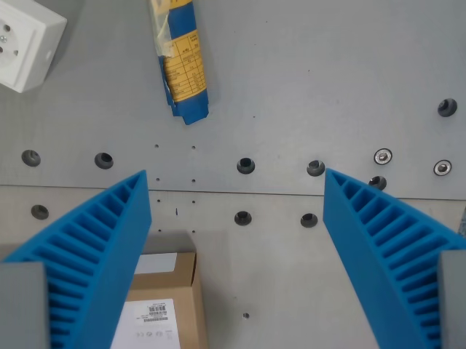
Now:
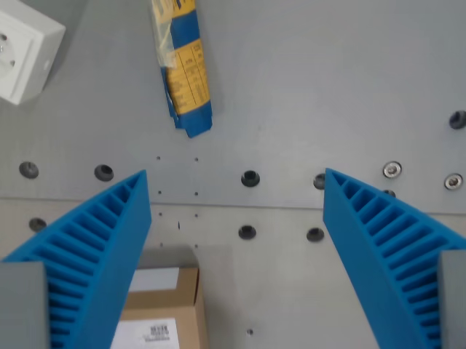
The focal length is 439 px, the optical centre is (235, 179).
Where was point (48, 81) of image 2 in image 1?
[49, 71]
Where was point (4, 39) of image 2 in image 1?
[8, 30]
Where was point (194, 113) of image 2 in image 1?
[190, 101]
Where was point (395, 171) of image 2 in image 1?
[385, 158]
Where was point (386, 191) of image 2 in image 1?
[378, 178]
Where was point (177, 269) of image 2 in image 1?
[175, 253]
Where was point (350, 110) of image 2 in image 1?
[342, 98]
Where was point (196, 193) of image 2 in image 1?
[193, 180]
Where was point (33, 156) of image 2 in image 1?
[35, 145]
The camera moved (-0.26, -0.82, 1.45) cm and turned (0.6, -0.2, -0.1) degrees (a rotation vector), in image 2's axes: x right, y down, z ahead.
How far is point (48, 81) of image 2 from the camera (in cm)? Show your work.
Same point in image 1: (49, 71)
Lens distortion: small
Without the rotation = (49, 71) rotated by (-0.6, 0.2, 0.1) degrees = (51, 76)
Shift in y = 76 - 81 = -5 px, too small to triangulate
Depth by eye: about 38.6 cm
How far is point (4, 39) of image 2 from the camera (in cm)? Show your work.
Same point in image 1: (8, 30)
Lens distortion: small
Without the rotation = (8, 30) rotated by (-0.6, 0.2, 0.1) degrees = (11, 35)
Shift in x = 11 - 4 = 7 px, too small to triangulate
Depth by eye: about 33.0 cm
